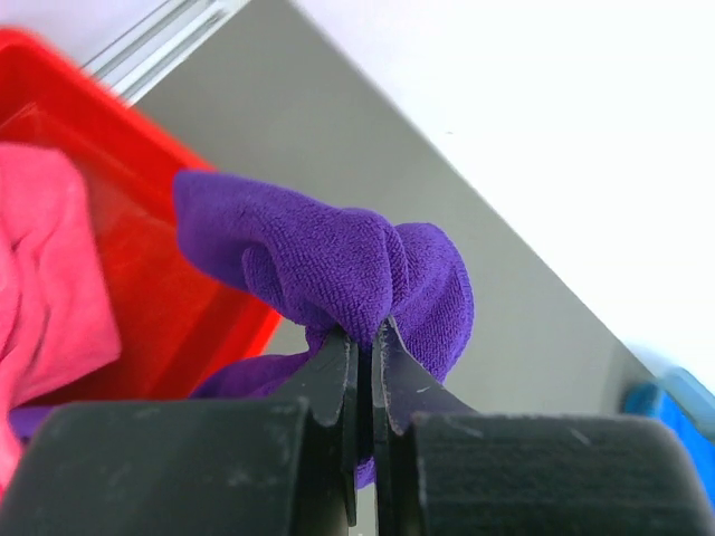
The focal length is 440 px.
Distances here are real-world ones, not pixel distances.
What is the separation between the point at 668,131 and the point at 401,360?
506mm

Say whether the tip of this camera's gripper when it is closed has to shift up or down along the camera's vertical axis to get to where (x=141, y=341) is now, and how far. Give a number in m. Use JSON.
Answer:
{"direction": "down", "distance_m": 0.046}

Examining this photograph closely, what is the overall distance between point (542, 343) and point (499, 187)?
0.255m

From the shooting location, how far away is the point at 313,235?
131mm

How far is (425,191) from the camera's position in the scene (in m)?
0.610

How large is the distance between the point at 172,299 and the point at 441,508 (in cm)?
42.6

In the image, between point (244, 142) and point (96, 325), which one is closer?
point (96, 325)

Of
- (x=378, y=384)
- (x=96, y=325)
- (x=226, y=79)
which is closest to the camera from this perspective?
(x=378, y=384)

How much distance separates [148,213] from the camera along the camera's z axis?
416 millimetres

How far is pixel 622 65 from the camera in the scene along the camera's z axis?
43.0cm

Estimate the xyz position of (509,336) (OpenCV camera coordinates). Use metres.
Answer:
(0.218, 0.101, 0.648)

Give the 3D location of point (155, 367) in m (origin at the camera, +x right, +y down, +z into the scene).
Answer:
(-0.188, 0.090, 0.393)

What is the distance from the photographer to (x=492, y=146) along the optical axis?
582 millimetres

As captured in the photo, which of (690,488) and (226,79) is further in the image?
(226,79)

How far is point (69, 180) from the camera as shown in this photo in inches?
14.28

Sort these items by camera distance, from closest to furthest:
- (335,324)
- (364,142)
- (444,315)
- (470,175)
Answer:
(335,324) < (444,315) < (364,142) < (470,175)

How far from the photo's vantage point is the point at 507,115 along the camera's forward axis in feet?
1.753

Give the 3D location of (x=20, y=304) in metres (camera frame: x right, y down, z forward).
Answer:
(-0.267, 0.028, 0.336)

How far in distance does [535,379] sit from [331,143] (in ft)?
1.503

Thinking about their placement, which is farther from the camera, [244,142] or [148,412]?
[244,142]

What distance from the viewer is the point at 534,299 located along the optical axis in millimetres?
692

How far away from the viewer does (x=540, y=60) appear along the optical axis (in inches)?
18.25

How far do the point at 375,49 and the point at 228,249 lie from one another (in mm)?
478

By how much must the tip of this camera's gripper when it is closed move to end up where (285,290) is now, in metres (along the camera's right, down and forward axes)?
(-0.024, -0.013, -0.019)

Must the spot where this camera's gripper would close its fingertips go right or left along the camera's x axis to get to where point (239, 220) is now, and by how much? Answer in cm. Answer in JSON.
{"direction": "left", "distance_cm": 4.1}

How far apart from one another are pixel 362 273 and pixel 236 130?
16.30 inches

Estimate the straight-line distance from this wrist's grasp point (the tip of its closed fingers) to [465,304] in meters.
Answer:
0.038
